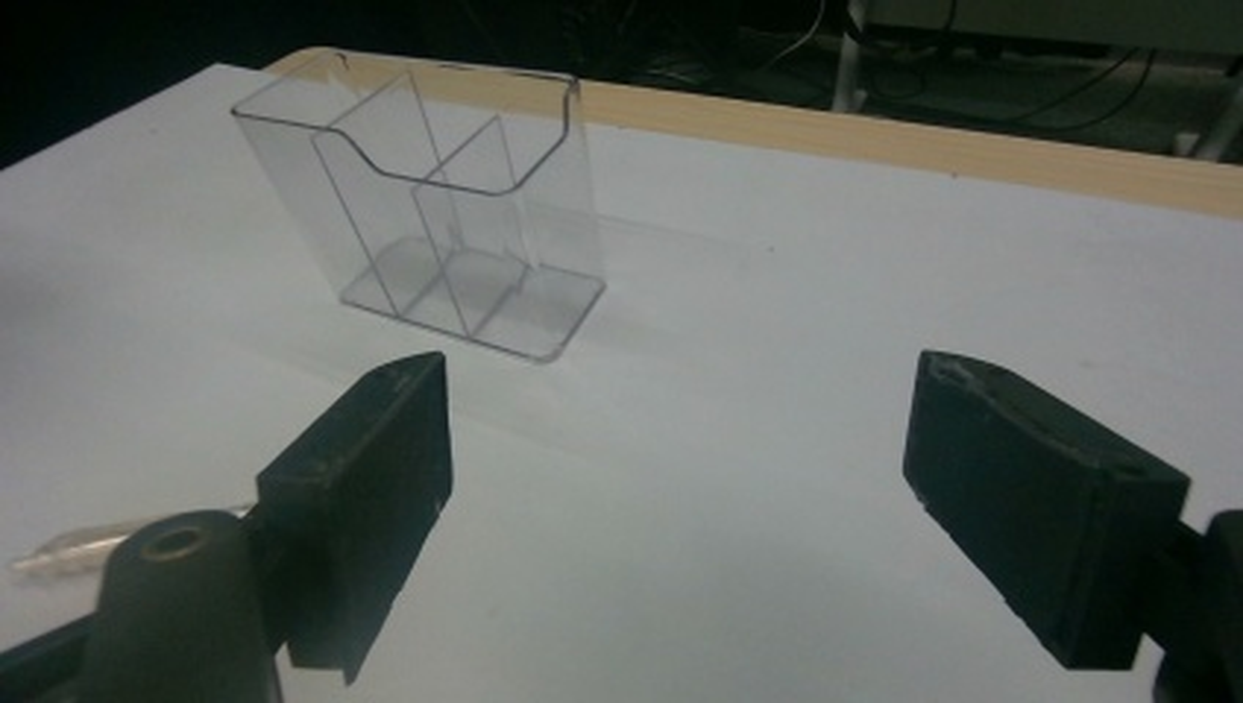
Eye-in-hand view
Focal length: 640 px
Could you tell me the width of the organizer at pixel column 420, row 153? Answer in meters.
0.132 meters or so.
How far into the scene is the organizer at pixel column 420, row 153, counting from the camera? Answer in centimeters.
I'd estimate 29.2 centimeters.
